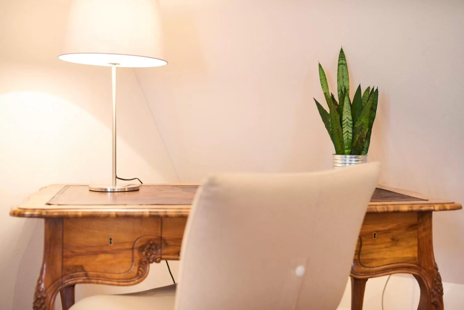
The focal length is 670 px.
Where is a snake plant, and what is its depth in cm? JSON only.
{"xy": [347, 112], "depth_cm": 217.1}
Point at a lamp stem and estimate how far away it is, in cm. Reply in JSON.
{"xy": [114, 120], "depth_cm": 202.7}
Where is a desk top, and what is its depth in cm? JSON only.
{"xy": [178, 203], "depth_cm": 181.0}
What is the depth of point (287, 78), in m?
2.395
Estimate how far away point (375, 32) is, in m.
2.291
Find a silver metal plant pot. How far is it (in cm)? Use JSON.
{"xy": [347, 160], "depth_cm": 214.6}
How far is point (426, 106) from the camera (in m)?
2.344
